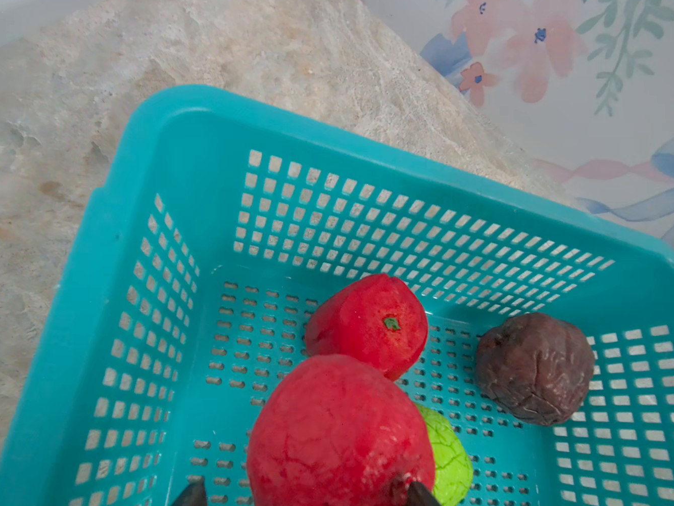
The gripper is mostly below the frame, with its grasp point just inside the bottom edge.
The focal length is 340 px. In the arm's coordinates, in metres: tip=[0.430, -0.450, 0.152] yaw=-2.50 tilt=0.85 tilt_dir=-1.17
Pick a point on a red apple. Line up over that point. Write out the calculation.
Red apple: at (339, 461)
Spot straight below the gripper: (307, 494)
Error right in the image ≈ 0.006 m
Error up in the image ≈ 0.008 m
Image right, in the arm's axes = (cos(yaw), sin(yaw)) = (cos(-2.50), sin(-2.50)) = (-0.801, -0.598)
Image up, in the arm's axes = (-sin(yaw), cos(yaw)) = (0.598, -0.801)
Move = error right × image right + error up × image up = 0.006 × (-0.801, -0.598) + 0.008 × (0.598, -0.801) = (0.000, -0.010) m
Target = tip + move = (0.430, -0.450) + (0.000, -0.010) = (0.430, -0.460) m
Length of the move = √(0.000² + (-0.010)²) = 0.010 m
Lined up already (within 0.02 m)? 0.010 < 0.02, so yes
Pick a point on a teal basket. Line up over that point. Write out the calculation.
Teal basket: at (299, 124)
Spot straight below the gripper: (307, 494)
Error right in the image ≈ 0.003 m
Error up in the image ≈ 0.145 m
Image right, in the arm's axes = (cos(yaw), sin(yaw)) = (cos(-2.50), sin(-2.50)) = (-0.801, -0.598)
Image up, in the arm's axes = (-sin(yaw), cos(yaw)) = (0.598, -0.801)
Move = error right × image right + error up × image up = 0.003 × (-0.801, -0.598) + 0.145 × (0.598, -0.801) = (0.084, -0.118) m
Target = tip + move = (0.430, -0.450) + (0.084, -0.118) = (0.514, -0.568) m
Length of the move = √(0.084² + (-0.118)²) = 0.145 m
Lined up already (within 0.02 m)? 0.145 ≥ 0.02, so no
